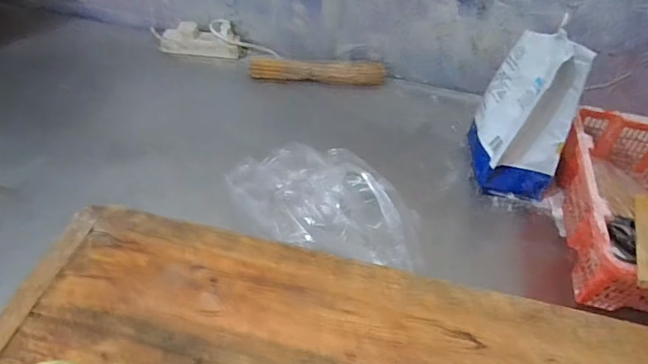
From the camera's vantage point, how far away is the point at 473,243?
0.797m

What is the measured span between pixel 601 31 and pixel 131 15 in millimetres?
1036

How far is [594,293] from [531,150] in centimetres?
24.6

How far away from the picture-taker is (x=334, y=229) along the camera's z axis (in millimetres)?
645

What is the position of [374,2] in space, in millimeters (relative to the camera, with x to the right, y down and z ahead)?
(103, -371, 952)

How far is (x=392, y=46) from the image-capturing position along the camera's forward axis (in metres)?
1.007

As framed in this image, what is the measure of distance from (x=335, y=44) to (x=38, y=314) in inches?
30.38

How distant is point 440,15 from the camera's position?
0.948 metres

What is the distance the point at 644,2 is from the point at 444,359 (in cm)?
77.8

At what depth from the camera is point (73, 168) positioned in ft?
2.531

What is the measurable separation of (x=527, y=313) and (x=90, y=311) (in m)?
0.532

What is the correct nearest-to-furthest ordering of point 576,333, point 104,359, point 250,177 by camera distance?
point 104,359, point 576,333, point 250,177

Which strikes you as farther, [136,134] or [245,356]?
[136,134]

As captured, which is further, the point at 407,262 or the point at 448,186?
the point at 448,186

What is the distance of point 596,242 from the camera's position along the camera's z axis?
0.625m

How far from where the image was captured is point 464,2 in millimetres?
927

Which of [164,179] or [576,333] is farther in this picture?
[164,179]

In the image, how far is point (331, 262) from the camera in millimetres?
612

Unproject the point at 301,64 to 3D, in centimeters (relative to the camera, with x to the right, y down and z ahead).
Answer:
(-5.0, -25.9, 102.4)

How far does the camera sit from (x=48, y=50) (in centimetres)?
99.9

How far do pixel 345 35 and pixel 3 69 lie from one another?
70.0 centimetres

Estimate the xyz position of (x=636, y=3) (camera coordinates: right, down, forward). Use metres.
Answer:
(0.586, -0.334, 0.867)

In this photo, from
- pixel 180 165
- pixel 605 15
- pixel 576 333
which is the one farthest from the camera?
pixel 605 15
